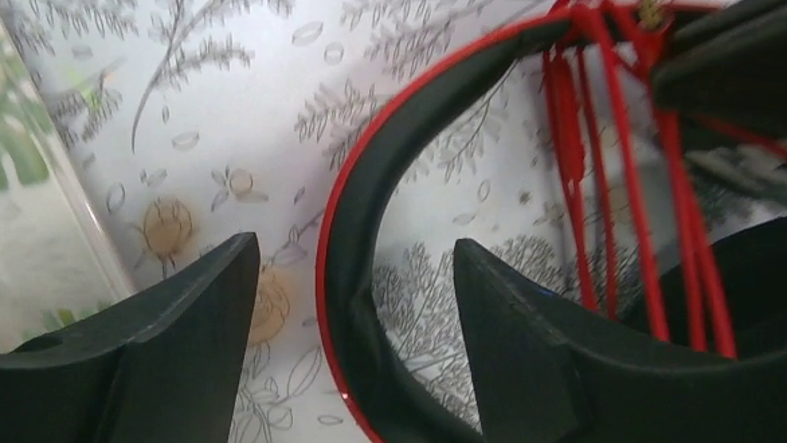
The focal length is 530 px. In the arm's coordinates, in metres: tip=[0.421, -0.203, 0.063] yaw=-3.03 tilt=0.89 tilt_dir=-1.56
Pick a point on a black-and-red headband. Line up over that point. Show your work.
Black-and-red headband: pixel (351, 220)
Spot straight below the gripper: (352, 247)
Gap right in the picture ≈ 0.000 m
Gap up in the picture ≈ 0.007 m
Picture right, in the arm's axes = (cos(yaw), sin(yaw)) = (cos(-3.03), sin(-3.03)) = (-0.994, -0.111)
Picture up, in the arm's axes = (-sin(yaw), cos(yaw)) = (0.111, -0.994)
Move = gap right × picture right + gap up × picture up = 0.000 × (-0.994, -0.111) + 0.007 × (0.111, -0.994) = (0.001, -0.007) m
Goal = tip + move = (0.421, -0.203) + (0.001, -0.007) = (0.422, -0.210) m
Distance to move = √(0.001² + (-0.007)²) = 0.007 m
Already lined up (within 0.02 m)? 0.007 < 0.02, so yes
